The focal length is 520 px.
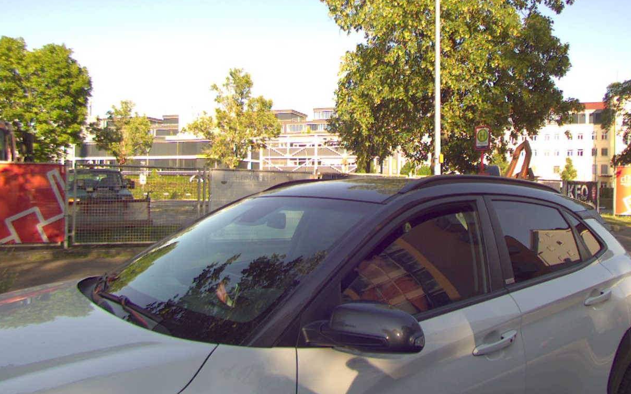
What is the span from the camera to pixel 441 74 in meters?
14.6

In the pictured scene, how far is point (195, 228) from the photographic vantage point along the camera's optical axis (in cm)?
249

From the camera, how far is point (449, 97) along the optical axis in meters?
18.0

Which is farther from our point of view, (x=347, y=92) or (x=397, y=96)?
(x=347, y=92)

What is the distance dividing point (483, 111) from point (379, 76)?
11.0 feet

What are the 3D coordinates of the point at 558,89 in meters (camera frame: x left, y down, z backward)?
(-7.80, -3.33, -16.54)

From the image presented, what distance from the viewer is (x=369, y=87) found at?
16268 mm

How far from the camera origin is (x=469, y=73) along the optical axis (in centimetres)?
1527

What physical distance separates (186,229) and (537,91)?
14.7 meters

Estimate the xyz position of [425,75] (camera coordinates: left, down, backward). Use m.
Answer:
(-3.60, -3.82, -16.85)

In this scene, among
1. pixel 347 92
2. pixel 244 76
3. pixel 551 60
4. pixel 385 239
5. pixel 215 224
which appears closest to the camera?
pixel 215 224

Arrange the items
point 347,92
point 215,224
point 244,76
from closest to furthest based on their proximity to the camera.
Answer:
point 215,224 < point 347,92 < point 244,76

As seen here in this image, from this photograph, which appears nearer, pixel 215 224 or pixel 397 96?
pixel 215 224

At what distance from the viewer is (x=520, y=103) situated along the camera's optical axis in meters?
17.5

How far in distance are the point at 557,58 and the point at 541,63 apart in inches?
25.3

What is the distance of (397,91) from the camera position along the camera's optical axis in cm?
1603

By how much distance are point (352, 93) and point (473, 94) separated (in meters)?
4.10

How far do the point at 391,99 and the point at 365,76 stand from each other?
1.73 metres

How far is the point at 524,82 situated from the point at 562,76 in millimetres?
2795

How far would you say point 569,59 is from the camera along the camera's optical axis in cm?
1503

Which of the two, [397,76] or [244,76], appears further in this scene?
[244,76]

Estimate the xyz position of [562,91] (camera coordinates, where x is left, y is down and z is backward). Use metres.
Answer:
(-7.89, -3.26, -16.45)

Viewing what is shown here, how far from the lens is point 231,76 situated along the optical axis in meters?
31.3
